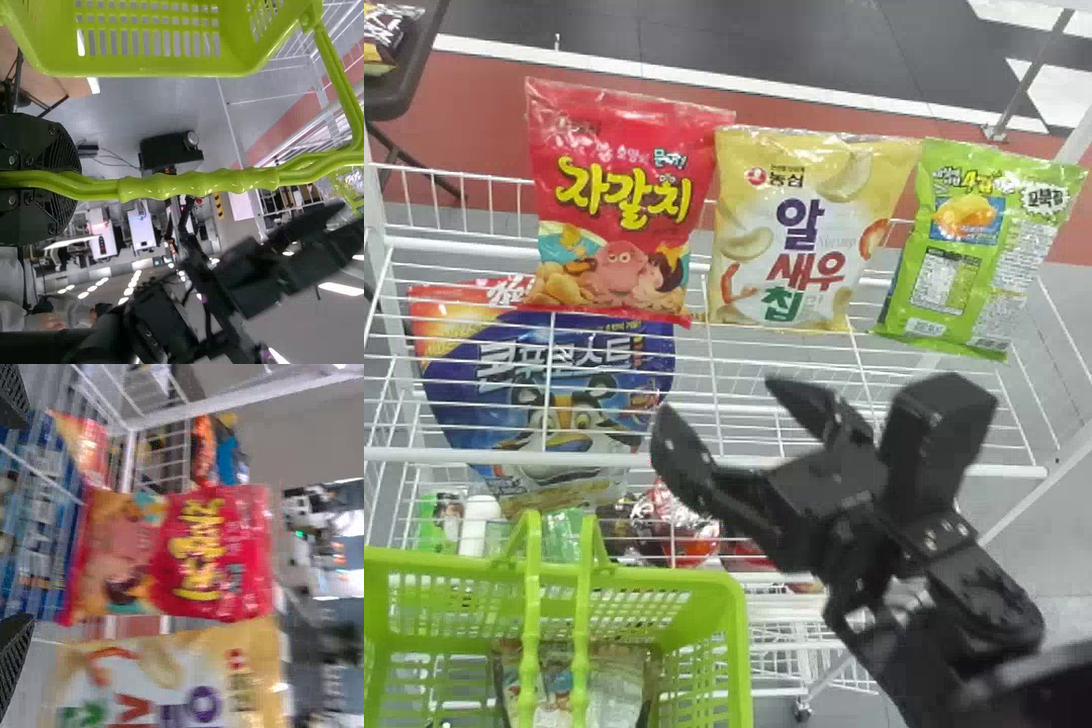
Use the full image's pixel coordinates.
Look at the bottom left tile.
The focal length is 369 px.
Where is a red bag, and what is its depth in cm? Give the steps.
Location: (193, 551)
Opposite edges: (73, 555), (271, 553)
Size in pixels = sqrt((271 - 73)**2 + (555 - 553)**2) = 198 px
Real size ~ 21.6 cm
Depth = focal length * real size / size in pixels = 369 * 21.6 / 198 = 40.3 cm
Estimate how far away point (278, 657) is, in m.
0.32
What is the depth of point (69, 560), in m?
0.45
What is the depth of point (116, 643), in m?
0.35
